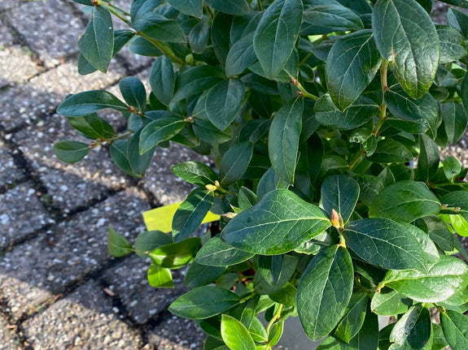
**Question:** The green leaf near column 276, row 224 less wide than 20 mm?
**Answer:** no

